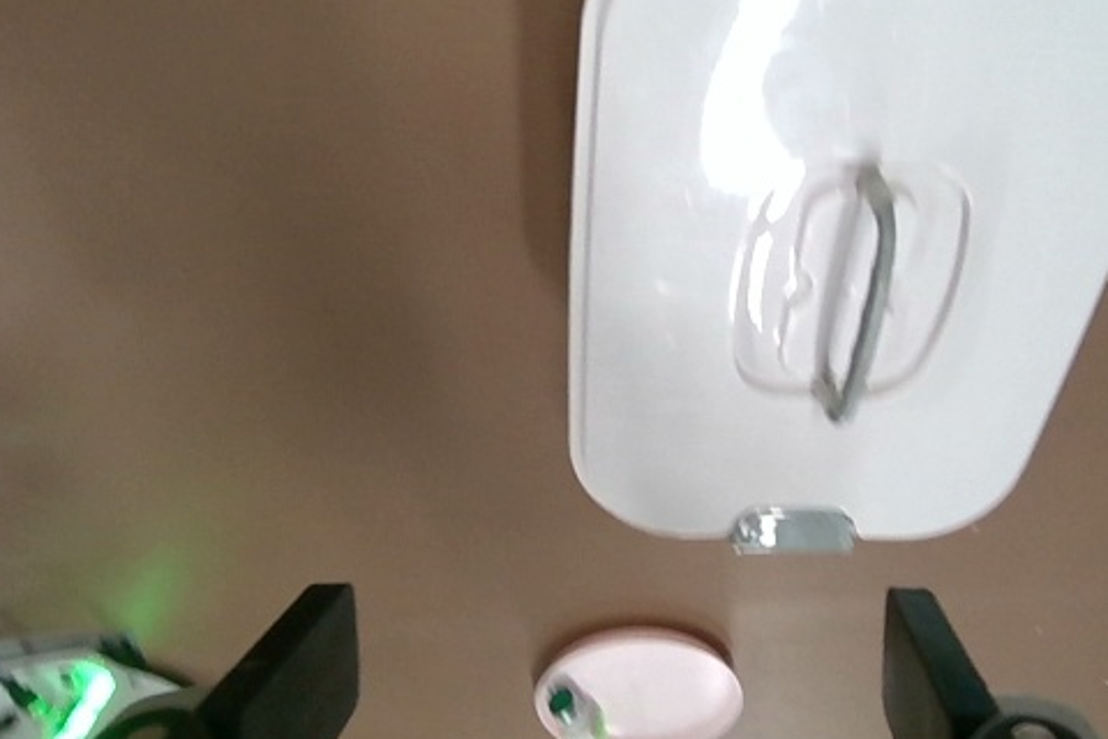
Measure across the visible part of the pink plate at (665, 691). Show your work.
Real size ≈ 18.5 cm
Opposite edges: (534, 698), (741, 690)
Size in pixels = √((741 - 534)² + (698 - 690)²) = 207 px
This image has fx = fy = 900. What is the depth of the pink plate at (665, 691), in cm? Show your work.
Depth = focal length · real size / size in pixels = 900 · 18.5 / 207 = 80.4 cm
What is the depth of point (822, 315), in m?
0.400
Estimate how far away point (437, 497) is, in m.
0.664
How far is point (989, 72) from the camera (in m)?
0.338
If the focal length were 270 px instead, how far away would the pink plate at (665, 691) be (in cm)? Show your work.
Depth = focal length · real size / size in pixels = 270 · 18.5 / 207 = 24.1 cm
